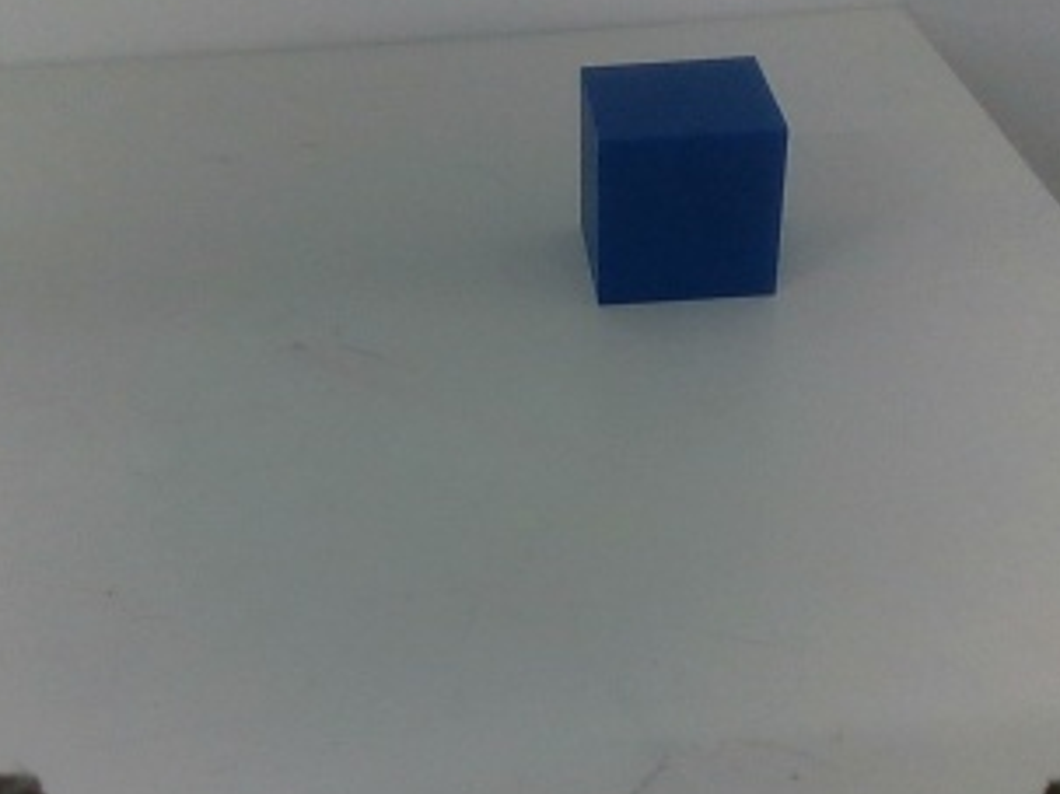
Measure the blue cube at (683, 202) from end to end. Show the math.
Real size ≈ 6.9 cm
Edges: (683, 61), (683, 299)
Apparent size = 299 − 61 = 238 px
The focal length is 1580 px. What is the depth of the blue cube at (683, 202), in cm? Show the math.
Distance from the camera = focal length × real size / apparent size = 1580 × 6.9 / 238 = 45.8 cm
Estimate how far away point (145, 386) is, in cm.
42.9
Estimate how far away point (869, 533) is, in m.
0.36
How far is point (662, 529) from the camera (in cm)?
36.5
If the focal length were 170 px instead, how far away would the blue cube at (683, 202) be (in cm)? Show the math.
Distance from the camera = focal length × real size / apparent size = 170 × 6.9 / 238 = 4.9 cm
